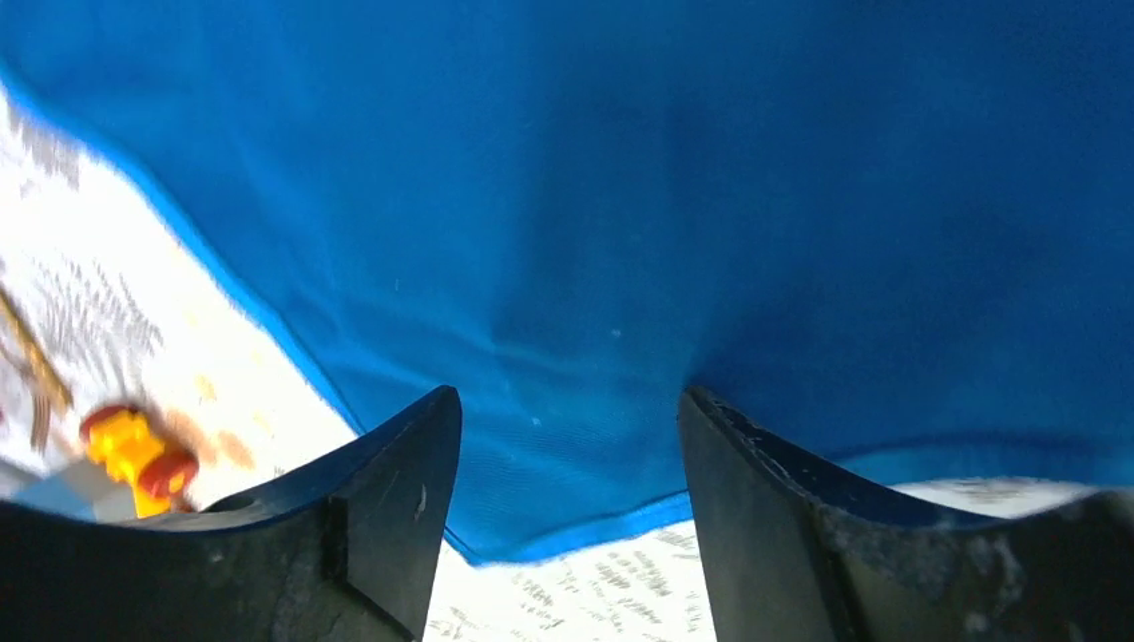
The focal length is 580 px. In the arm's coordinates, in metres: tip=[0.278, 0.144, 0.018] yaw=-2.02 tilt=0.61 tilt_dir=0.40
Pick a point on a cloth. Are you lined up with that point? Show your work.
Cloth: at (569, 207)
Going straight down, the gripper lands at: (595, 370)
Error right in the image ≈ -0.007 m
Error up in the image ≈ 0.045 m
Image right, in the arm's axes = (cos(yaw), sin(yaw)) = (cos(-2.02), sin(-2.02)) = (-0.434, -0.901)
Image up, in the arm's axes = (-sin(yaw), cos(yaw)) = (0.901, -0.434)
Move = error right × image right + error up × image up = -0.007 × (-0.434, -0.901) + 0.045 × (0.901, -0.434) = (0.044, -0.013) m
Goal = tip + move = (0.278, 0.144) + (0.044, -0.013) = (0.322, 0.131) m
Distance to move = √(0.044² + (-0.013)²) = 0.046 m
Lined up (within 0.02 m)? 0.046 ≥ 0.02, so no
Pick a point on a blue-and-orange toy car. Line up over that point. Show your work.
Blue-and-orange toy car: at (147, 462)
Going straight down, the gripper lands at: (595, 370)
Error right in the image ≈ -0.258 m
Error up in the image ≈ -0.122 m
Image right, in the arm's axes = (cos(yaw), sin(yaw)) = (cos(-2.02), sin(-2.02)) = (-0.434, -0.901)
Image up, in the arm's axes = (-sin(yaw), cos(yaw)) = (0.901, -0.434)
Move = error right × image right + error up × image up = -0.258 × (-0.434, -0.901) + (-0.122) × (0.901, -0.434) = (0.002, 0.285) m
Goal = tip + move = (0.278, 0.144) + (0.002, 0.285) = (0.280, 0.429) m
Distance to move = √(0.002² + 0.285²) = 0.285 m
Already lined up (within 0.02 m)? 0.285 ≥ 0.02, so no
